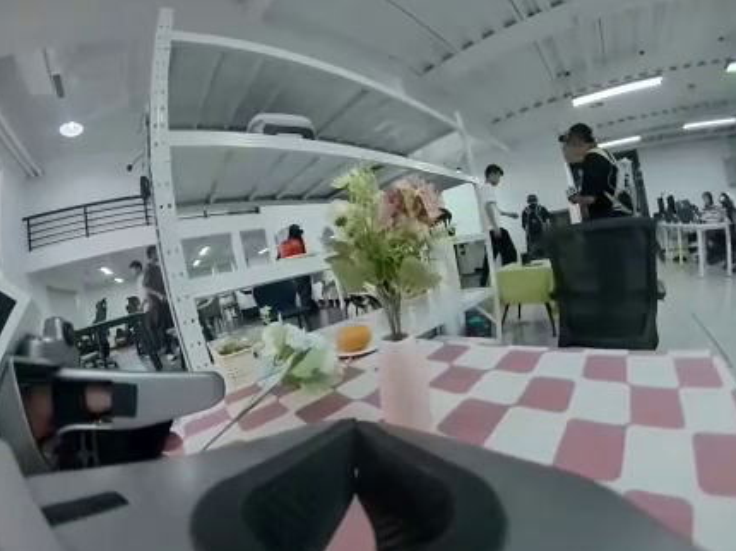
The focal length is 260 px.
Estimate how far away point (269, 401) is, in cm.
46.0
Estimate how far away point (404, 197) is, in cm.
26.8
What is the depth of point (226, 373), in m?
0.65
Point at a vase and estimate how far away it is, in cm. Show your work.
Pixel: (403, 382)
Opposite edges: (379, 384), (426, 378)
Size in the image = sqrt((426 - 379)**2 + (384 - 378)**2) = 47 px
Physical size ~ 5.2 cm
Depth = focal length * physical size / size in the image = 260 * 5.2 / 47 = 28.8 cm
